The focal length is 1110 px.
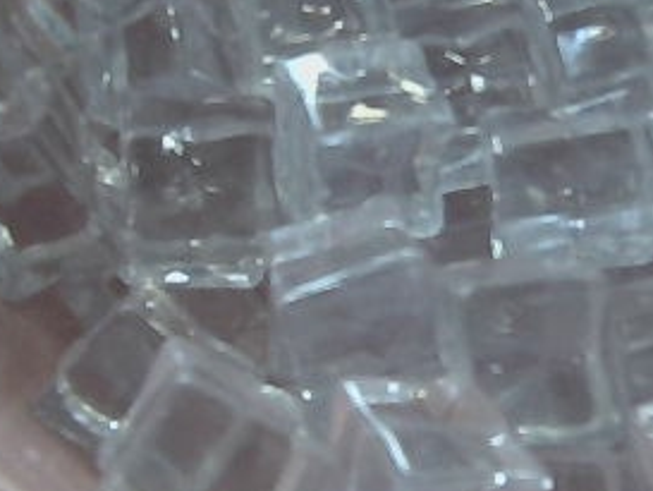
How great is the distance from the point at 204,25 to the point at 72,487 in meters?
0.075

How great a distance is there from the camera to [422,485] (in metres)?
0.128

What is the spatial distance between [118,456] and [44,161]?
0.156 feet

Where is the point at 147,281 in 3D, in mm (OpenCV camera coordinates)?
(-26, 5, 163)

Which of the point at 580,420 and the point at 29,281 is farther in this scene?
the point at 29,281

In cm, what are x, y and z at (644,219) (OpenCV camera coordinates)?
(4.6, -0.4, 15.7)

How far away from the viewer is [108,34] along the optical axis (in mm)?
173

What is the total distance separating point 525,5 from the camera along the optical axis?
172mm

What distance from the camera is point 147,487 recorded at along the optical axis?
140 millimetres

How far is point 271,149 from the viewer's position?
6.57 inches

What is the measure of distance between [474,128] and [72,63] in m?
0.061

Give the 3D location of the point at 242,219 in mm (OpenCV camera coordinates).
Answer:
(-12, -4, 165)

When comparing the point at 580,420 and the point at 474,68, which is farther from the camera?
the point at 474,68

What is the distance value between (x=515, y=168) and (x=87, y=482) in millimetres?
72

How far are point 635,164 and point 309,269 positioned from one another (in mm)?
50

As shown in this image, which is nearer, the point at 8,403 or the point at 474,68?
the point at 8,403

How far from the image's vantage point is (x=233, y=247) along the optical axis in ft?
0.536

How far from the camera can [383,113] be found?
0.161 meters

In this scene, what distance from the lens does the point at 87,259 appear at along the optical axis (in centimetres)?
16.8

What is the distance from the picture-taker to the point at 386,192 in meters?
0.160
